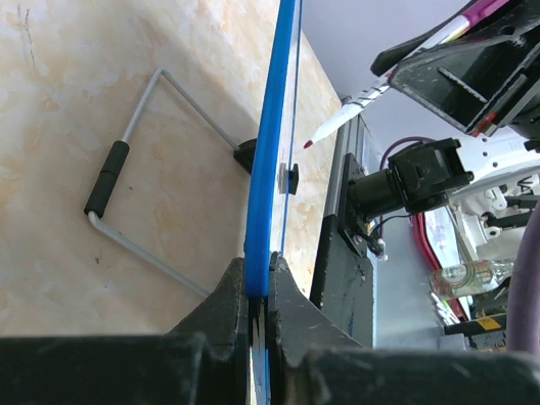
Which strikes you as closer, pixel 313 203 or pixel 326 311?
pixel 326 311

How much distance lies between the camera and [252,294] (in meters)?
0.100

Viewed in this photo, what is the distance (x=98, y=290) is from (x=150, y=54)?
19.4cm

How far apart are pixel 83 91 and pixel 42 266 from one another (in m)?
0.113

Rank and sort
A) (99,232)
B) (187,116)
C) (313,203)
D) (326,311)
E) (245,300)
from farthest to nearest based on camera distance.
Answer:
(313,203)
(326,311)
(187,116)
(99,232)
(245,300)

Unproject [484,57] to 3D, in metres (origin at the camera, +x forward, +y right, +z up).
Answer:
(0.268, 0.141, 0.095)

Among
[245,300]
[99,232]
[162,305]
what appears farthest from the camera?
[162,305]

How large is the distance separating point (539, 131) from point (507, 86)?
0.106 meters

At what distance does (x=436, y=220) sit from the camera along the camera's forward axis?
1.068 meters

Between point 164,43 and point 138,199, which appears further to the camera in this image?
point 164,43

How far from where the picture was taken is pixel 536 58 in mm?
269

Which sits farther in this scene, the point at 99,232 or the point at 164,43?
the point at 164,43

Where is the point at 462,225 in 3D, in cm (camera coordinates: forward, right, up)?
(148.0, 70.7, -8.5)

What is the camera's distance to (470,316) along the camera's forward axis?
1.005 metres

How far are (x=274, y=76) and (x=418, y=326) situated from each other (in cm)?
67.0

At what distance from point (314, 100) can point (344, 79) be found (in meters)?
0.203

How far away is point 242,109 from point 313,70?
322 millimetres

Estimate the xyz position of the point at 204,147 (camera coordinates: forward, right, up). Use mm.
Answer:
(330, -55, 45)

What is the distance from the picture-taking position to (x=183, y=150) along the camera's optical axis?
30.5cm

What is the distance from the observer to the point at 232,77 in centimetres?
41.7

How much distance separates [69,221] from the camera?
0.202m

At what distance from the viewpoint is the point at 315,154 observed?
552 mm

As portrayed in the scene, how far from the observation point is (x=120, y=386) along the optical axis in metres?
0.031
